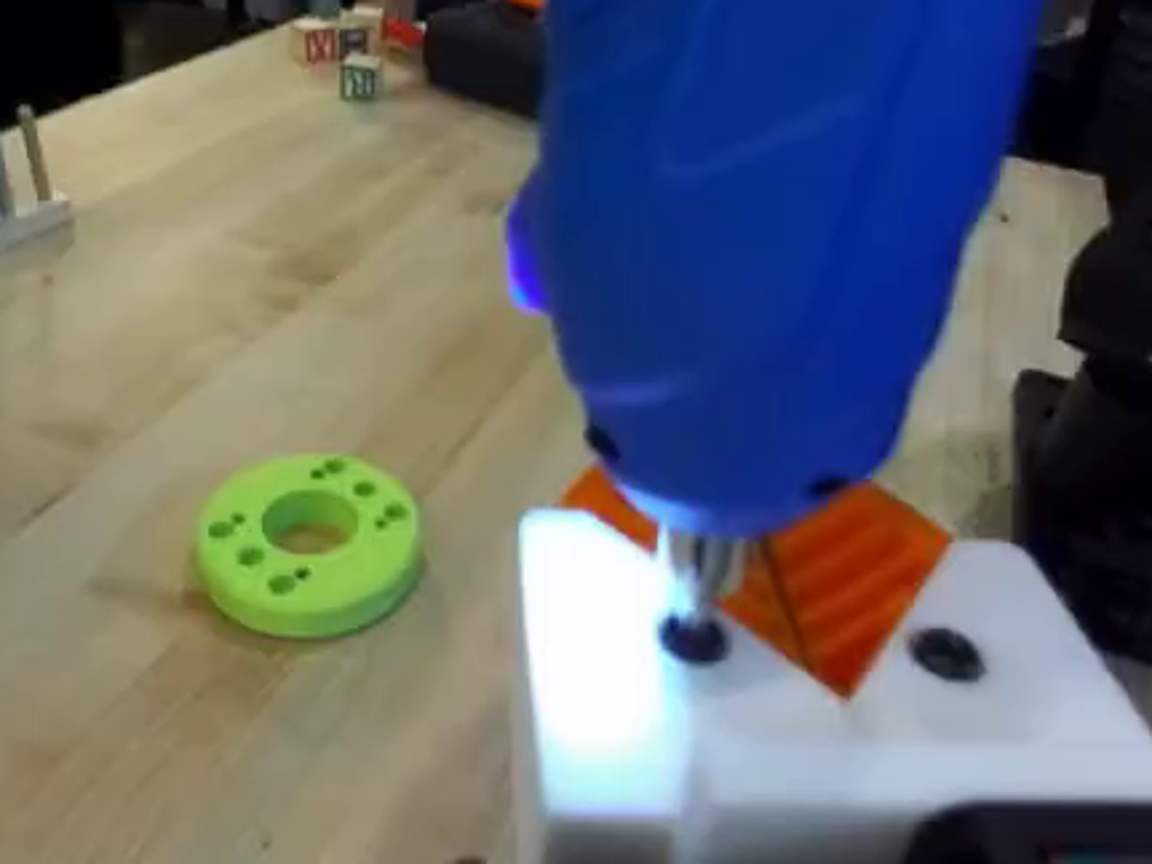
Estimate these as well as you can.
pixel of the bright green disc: 311,538
